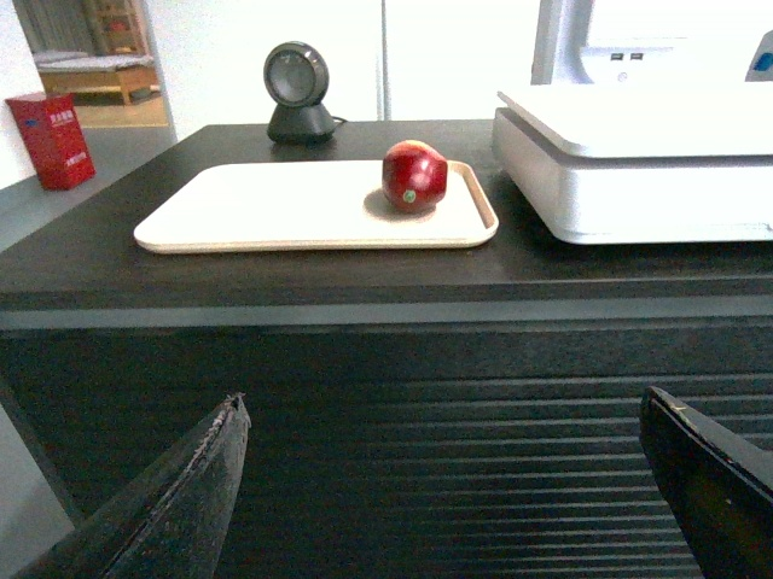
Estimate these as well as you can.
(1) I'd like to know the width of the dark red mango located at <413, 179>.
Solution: approx. 2.3 in
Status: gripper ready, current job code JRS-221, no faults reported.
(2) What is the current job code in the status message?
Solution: JRS-221
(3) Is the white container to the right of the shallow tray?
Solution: Yes, the white container is to the right of the shallow tray.
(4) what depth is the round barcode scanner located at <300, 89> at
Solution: approx. 27.1 in
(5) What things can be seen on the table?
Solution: There is a shallow cream tray with a round red fruit on it, a black device with a round head, a red box and a large white container.
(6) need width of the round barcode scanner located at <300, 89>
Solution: approx. 3.3 in
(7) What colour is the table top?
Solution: The table top is black.
